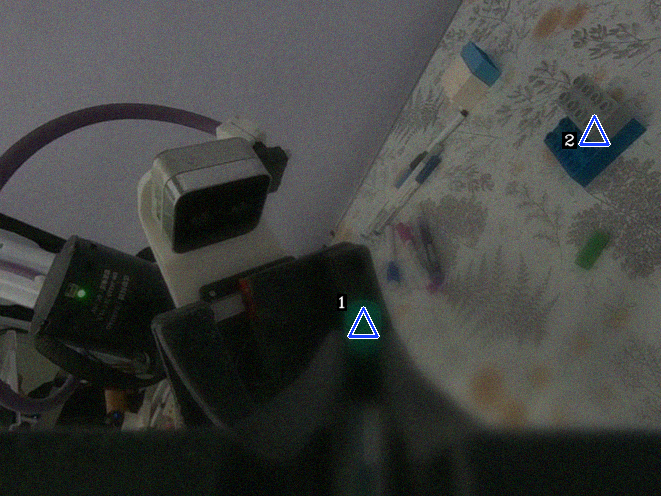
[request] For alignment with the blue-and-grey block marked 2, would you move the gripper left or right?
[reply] right
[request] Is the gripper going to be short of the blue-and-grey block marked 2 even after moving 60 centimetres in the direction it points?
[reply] nope
